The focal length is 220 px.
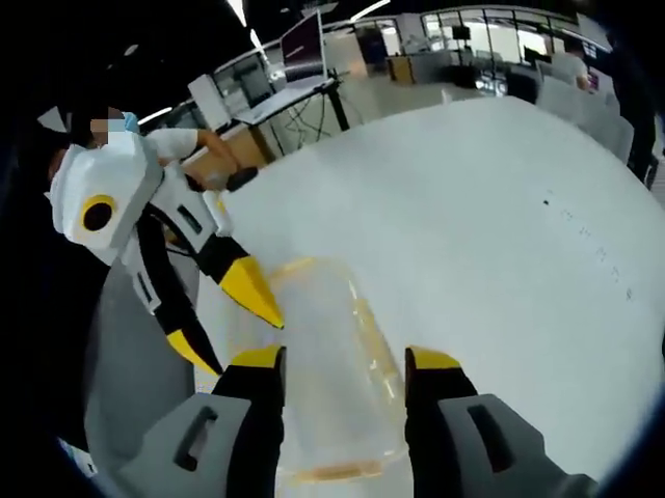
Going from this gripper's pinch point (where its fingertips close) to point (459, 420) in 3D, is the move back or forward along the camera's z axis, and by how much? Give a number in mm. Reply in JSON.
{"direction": "back", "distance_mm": 83}

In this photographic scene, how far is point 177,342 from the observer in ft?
0.401

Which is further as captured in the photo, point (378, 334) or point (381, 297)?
point (381, 297)

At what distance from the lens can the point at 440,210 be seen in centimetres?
27.7

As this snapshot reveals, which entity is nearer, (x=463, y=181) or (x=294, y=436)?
(x=294, y=436)

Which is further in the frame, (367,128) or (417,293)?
(367,128)

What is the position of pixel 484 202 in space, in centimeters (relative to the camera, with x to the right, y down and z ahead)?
(20.3, -7.0, 26.0)

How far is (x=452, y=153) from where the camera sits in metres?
0.353

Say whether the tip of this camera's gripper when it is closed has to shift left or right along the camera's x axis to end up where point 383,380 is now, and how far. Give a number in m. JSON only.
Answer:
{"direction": "right", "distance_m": 0.027}

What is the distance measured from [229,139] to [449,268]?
5.911ft

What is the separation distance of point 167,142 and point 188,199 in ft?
2.765

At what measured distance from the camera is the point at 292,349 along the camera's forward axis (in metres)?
0.221

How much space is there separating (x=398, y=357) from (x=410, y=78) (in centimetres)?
506.5

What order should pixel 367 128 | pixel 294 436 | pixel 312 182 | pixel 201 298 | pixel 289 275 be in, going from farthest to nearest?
1. pixel 367 128
2. pixel 312 182
3. pixel 201 298
4. pixel 289 275
5. pixel 294 436

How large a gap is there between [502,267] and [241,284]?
0.827ft

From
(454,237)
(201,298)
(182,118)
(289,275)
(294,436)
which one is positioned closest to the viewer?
(294,436)

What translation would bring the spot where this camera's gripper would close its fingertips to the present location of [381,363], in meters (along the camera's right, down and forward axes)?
(0.026, 0.050, 0.059)

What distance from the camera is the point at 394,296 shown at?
8.88 inches

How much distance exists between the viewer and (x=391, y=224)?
0.946 feet

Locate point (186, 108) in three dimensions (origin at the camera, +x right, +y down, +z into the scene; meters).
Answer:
(-4.061, -3.765, 3.728)

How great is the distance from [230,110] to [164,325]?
20.416ft

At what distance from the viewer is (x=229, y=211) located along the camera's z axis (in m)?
0.471

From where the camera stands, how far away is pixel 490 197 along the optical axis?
0.858 ft

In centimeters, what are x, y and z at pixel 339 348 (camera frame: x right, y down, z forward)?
(-0.3, 9.7, 20.9)

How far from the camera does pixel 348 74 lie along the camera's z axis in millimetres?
4178

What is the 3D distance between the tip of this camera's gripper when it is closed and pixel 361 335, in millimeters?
88

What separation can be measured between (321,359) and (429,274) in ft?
0.479
